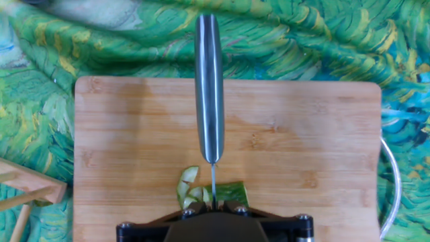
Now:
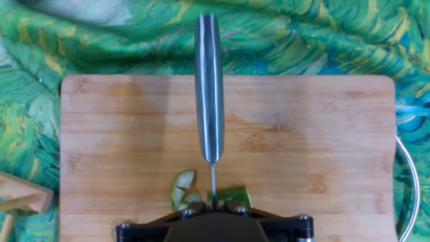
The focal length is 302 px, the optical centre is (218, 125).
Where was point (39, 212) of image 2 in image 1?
[53, 202]
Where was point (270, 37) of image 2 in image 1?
[270, 45]
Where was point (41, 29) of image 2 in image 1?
[58, 33]
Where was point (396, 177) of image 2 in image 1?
[379, 174]
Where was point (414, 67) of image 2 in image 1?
[400, 75]
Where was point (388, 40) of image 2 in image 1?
[377, 49]
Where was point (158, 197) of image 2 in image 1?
[165, 190]
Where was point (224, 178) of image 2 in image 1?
[225, 173]
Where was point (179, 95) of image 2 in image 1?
[185, 96]
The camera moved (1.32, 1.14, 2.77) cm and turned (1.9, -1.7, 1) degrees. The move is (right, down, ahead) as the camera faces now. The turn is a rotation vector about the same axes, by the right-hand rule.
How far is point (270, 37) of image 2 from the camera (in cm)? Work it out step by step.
Same point in image 1: (270, 45)
Lens distortion: small
Corrected for the turn = (270, 45) rotated by (-1.9, 1.7, -1) degrees = (277, 54)
Shift in y = 54 - 37 = 17 px
Pixels from centre = 54 - 125 = -71 px
Depth = (focal length * move down - pixels from centre * move ahead) / shift = (302 * 1.14 - (-71) * 2.77) / 17 = (344.28 - (-196.67)) / 17 = 540.95 / 17 = 31.8 cm
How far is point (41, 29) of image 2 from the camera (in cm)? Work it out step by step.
Same point in image 1: (58, 33)
Lens distortion: small
Corrected for the turn = (58, 33) rotated by (-1.9, 1.7, -1) degrees = (69, 48)
Shift in x = 69 - 41 = 28 px
Pixels from centre = 69 - 218 = -149 px
Depth = (focal length * move right - pixels from centre * move ahead) / shift = (302 * 1.32 - (-149) * 2.77) / 28 = (398.64 - (-412.73)) / 28 = 811.37 / 28 = 29.0 cm
